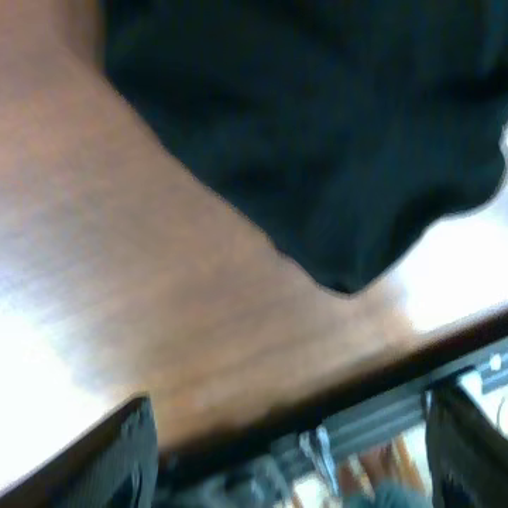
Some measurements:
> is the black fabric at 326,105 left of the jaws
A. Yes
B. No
B
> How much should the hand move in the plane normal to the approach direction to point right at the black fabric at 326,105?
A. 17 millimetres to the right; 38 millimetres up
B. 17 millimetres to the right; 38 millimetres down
A
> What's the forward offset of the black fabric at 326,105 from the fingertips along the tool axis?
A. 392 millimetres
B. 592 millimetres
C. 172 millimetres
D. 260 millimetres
C
